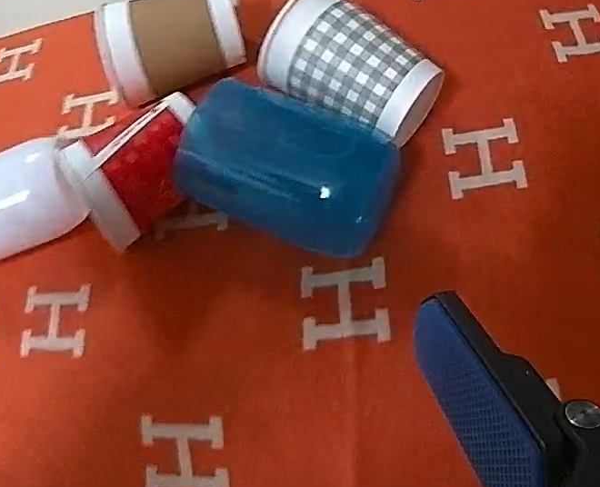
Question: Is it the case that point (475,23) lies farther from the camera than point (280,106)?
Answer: yes

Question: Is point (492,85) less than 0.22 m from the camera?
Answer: no

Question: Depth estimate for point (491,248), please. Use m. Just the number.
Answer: 0.295

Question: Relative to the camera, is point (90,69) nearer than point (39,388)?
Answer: no

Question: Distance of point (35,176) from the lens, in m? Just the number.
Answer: 0.300

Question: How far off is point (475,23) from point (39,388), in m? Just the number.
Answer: 0.368

